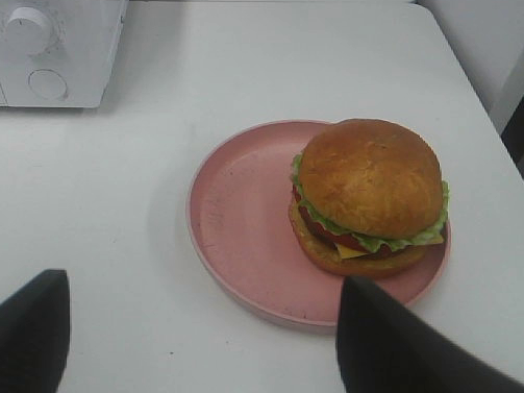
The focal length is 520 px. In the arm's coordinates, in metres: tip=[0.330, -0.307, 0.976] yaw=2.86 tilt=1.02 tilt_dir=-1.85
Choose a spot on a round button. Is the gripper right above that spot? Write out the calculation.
Round button: at (47, 83)
Going straight down, the gripper lands: below the picture
Offset right in the picture ≈ -0.147 m
Offset up in the picture ≈ 0.328 m
Picture right, in the arm's axes = (cos(yaw), sin(yaw)) = (cos(2.86), sin(2.86)) = (-0.961, 0.278)
Picture up, in the arm's axes = (-sin(yaw), cos(yaw)) = (-0.278, -0.961)
Move = offset right × picture right + offset up × picture up = -0.147 × (-0.961, 0.278) + 0.328 × (-0.278, -0.961) = (0.050, -0.356) m
Target = tip + move = (0.330, -0.307) + (0.050, -0.356) = (0.380, -0.663) m
Length of the move = √(0.050² + (-0.356)²) = 0.359 m
Lined up (within 0.02 m)? 0.359 ≥ 0.02, so no
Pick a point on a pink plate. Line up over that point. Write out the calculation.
Pink plate: at (244, 240)
Going straight down, the gripper lands: below the picture
Offset right in the picture ≈ 0.035 m
Offset up in the picture ≈ 0.166 m
Picture right, in the arm's axes = (cos(yaw), sin(yaw)) = (cos(2.86), sin(2.86)) = (-0.961, 0.278)
Picture up, in the arm's axes = (-sin(yaw), cos(yaw)) = (-0.278, -0.961)
Move = offset right × picture right + offset up × picture up = 0.035 × (-0.961, 0.278) + 0.166 × (-0.278, -0.961) = (-0.080, -0.150) m
Target = tip + move = (0.330, -0.307) + (-0.080, -0.150) = (0.250, -0.457) m
Length of the move = √((-0.080)² + (-0.150)²) = 0.170 m
Lined up to begin with (within 0.02 m)? 0.170 ≥ 0.02, so no
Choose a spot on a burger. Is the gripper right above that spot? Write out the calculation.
Burger: at (367, 213)
Going straight down, the gripper lands: below the picture
Offset right in the picture ≈ 0.108 m
Offset up in the picture ≈ 0.140 m
Picture right, in the arm's axes = (cos(yaw), sin(yaw)) = (cos(2.86), sin(2.86)) = (-0.961, 0.278)
Picture up, in the arm's axes = (-sin(yaw), cos(yaw)) = (-0.278, -0.961)
Move = offset right × picture right + offset up × picture up = 0.108 × (-0.961, 0.278) + 0.140 × (-0.278, -0.961) = (-0.143, -0.105) m
Target = tip + move = (0.330, -0.307) + (-0.143, -0.105) = (0.187, -0.412) m
Length of the move = √((-0.143)² + (-0.105)²) = 0.177 m
Lined up (within 0.02 m)? 0.177 ≥ 0.02, so no
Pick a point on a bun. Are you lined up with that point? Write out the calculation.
Bun: at (369, 172)
Going straight down, the gripper lands: below the picture
Offset right in the picture ≈ 0.110 m
Offset up in the picture ≈ 0.162 m
Picture right, in the arm's axes = (cos(yaw), sin(yaw)) = (cos(2.86), sin(2.86)) = (-0.961, 0.278)
Picture up, in the arm's axes = (-sin(yaw), cos(yaw)) = (-0.278, -0.961)
Move = offset right × picture right + offset up × picture up = 0.110 × (-0.961, 0.278) + 0.162 × (-0.278, -0.961) = (-0.151, -0.125) m
Target = tip + move = (0.330, -0.307) + (-0.151, -0.125) = (0.179, -0.432) m
Length of the move = √((-0.151)² + (-0.125)²) = 0.196 m
Lined up (within 0.02 m)? 0.196 ≥ 0.02, so no
